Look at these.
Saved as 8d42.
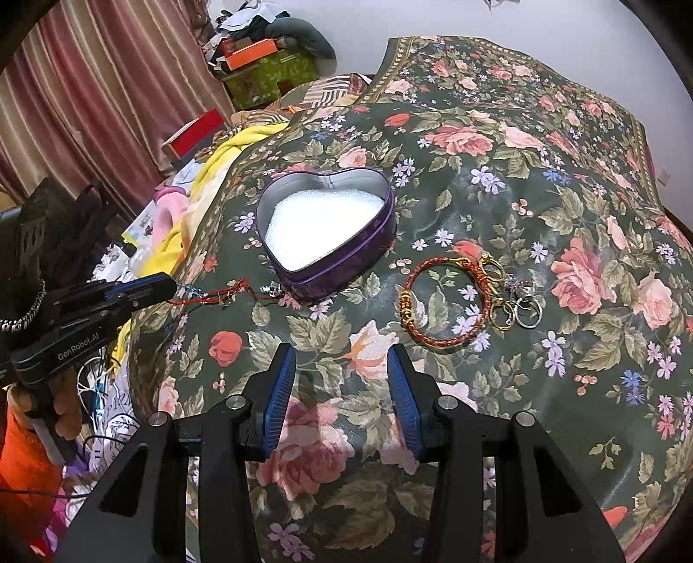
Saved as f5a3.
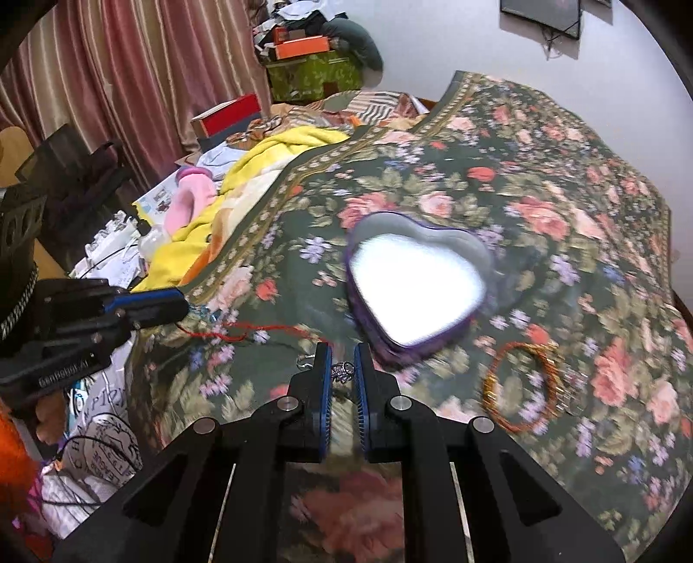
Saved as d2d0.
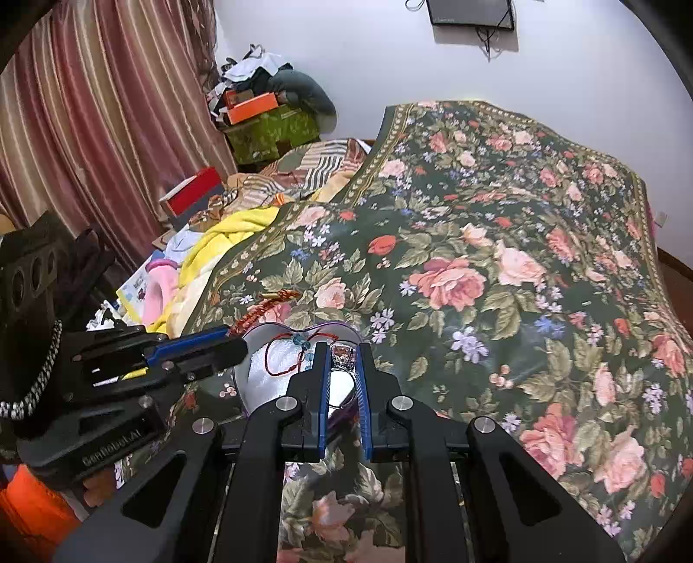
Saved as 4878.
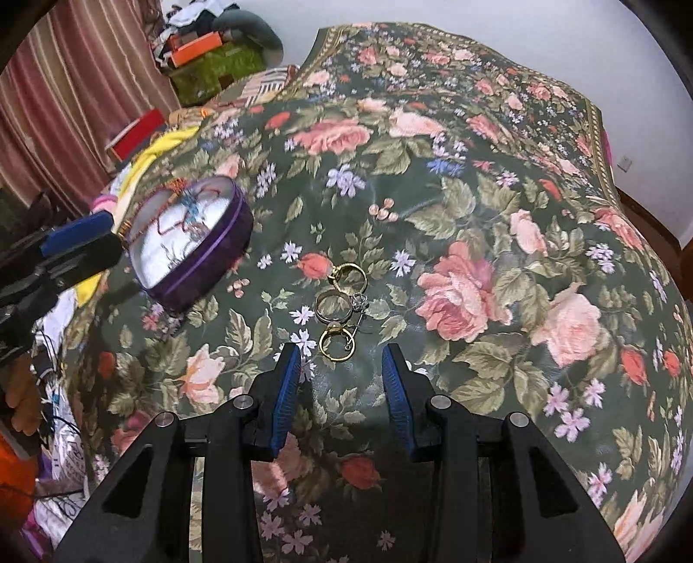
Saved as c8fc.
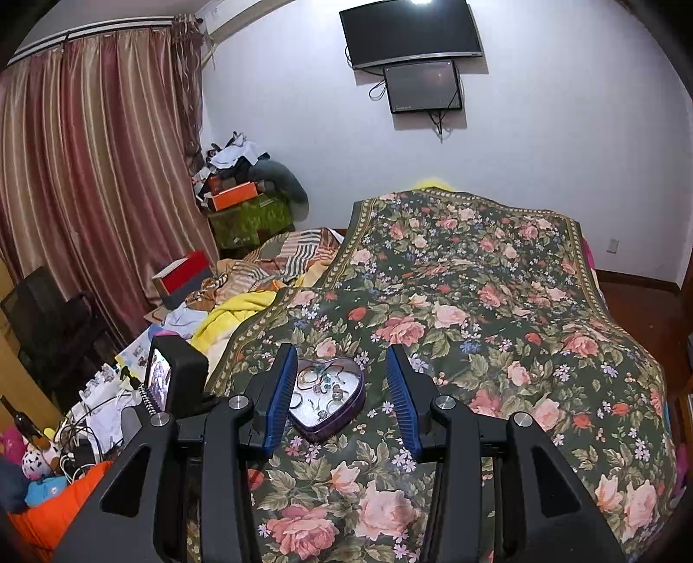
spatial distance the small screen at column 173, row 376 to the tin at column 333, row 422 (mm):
166
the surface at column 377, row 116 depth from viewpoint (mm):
1326
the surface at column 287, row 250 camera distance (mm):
1226
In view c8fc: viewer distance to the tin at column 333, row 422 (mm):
254
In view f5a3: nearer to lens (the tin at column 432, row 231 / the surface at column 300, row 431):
surface at column 300, row 431
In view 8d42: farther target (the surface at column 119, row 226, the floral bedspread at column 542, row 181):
surface at column 119, row 226
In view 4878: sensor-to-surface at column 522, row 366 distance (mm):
103
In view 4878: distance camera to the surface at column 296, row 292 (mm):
162
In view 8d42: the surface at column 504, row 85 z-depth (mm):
387
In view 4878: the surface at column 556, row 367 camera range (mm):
91
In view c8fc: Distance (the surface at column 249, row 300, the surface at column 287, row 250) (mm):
655
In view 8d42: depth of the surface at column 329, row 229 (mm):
173
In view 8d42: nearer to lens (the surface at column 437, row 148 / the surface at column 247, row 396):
surface at column 247, row 396
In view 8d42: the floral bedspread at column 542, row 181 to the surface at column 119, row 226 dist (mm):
1935
